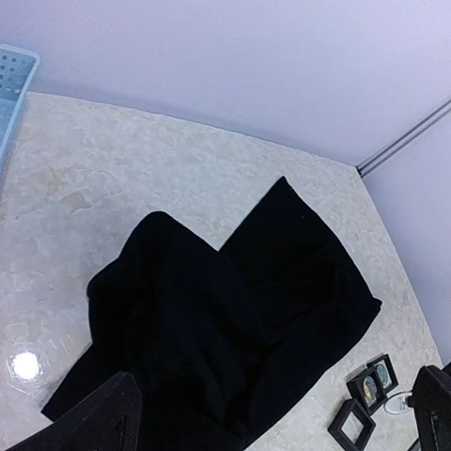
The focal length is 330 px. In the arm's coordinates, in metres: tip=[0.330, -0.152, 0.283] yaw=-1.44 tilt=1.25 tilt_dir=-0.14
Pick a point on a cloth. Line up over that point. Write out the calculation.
Cloth: at (225, 334)
Going straight down, the gripper lands at: (99, 420)
Error right in the image ≈ 0.100 m
Error up in the image ≈ 0.109 m
Image right, in the arm's axes = (cos(yaw), sin(yaw)) = (cos(-1.44), sin(-1.44)) = (0.130, -0.991)
Image up, in the arm's axes = (-sin(yaw), cos(yaw)) = (0.991, 0.130)
Move = error right × image right + error up × image up = 0.100 × (0.130, -0.991) + 0.109 × (0.991, 0.130) = (0.121, -0.085) m
New position = tip + move = (0.330, -0.152) + (0.121, -0.085) = (0.451, -0.237) m
Distance to move = √(0.121² + (-0.085)²) = 0.148 m
Lined up before moving (within 0.02 m)? 0.148 ≥ 0.02, so no
